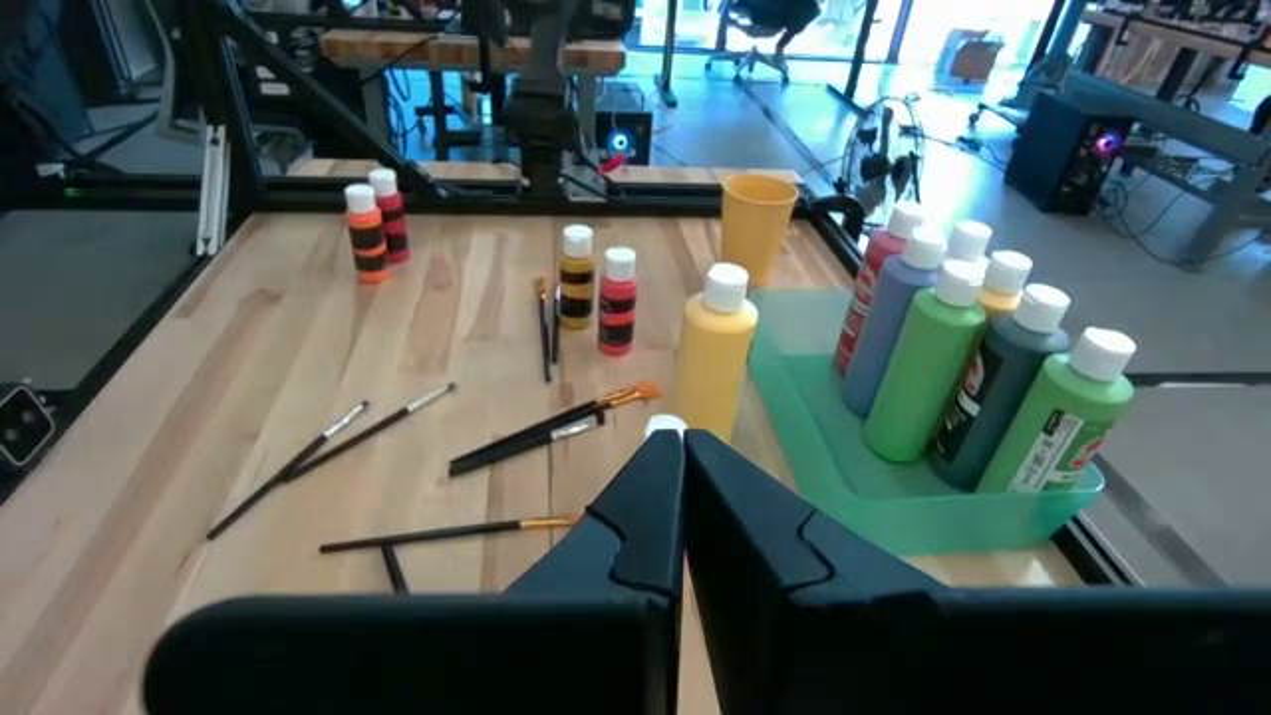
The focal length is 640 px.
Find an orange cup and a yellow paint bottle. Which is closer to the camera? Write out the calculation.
Orange cup: at (761, 197), depth ≈ 71.0 cm
Yellow paint bottle: at (576, 265), depth ≈ 59.2 cm
Depths: 59.2 < 71.0
Closer: yellow paint bottle
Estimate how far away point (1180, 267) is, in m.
2.684
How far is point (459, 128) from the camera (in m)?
3.030
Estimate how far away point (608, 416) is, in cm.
53.1
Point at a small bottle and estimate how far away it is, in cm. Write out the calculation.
Position in the image: (1083, 390)
Endpoints: (1027, 491), (1113, 332)
Span in pixels = √((1113 - 1027)² + (491 - 332)²) = 181 px
True span ≈ 11.3 cm
Depth = focal length · true span / span in pixels = 640 · 11.3 / 181 = 40.0 cm
